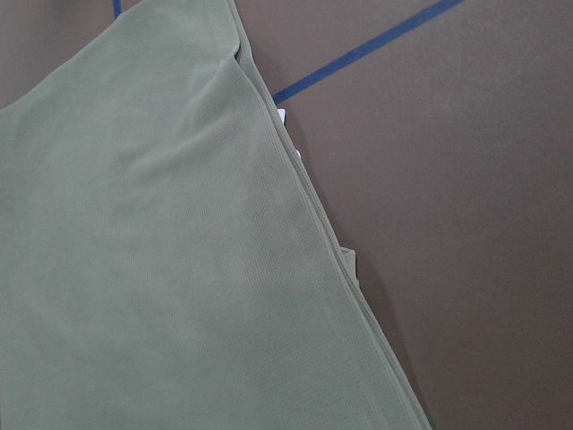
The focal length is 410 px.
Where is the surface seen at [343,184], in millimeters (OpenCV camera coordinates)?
(39, -20, 286)

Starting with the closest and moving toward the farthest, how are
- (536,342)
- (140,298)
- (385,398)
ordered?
1. (536,342)
2. (385,398)
3. (140,298)

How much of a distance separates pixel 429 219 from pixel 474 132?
2.41 inches

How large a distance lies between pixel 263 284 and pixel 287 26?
212mm

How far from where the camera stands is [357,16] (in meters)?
0.32

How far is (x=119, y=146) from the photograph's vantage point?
0.39m

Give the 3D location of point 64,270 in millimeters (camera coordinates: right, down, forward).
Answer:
(-205, 53, 381)

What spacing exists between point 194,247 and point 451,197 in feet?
0.63

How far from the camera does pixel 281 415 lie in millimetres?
263

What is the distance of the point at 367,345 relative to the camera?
25.2 centimetres

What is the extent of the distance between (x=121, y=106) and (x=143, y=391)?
263 mm

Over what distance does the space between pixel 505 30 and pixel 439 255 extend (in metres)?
0.15

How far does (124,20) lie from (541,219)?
0.44 meters

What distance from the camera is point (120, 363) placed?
1.073 feet

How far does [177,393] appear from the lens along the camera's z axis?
299mm

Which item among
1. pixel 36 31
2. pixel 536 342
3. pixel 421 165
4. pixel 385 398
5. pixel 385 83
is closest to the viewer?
pixel 536 342

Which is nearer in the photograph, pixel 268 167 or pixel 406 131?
pixel 406 131

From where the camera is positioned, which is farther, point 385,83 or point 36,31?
point 36,31

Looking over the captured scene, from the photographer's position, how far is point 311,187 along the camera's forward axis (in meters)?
0.30

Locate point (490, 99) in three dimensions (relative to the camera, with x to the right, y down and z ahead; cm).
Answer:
(12.7, -7.1, 25.9)

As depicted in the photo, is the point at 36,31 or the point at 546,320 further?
the point at 36,31

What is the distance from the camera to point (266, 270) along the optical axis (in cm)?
29.2

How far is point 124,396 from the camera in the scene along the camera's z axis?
0.32 meters
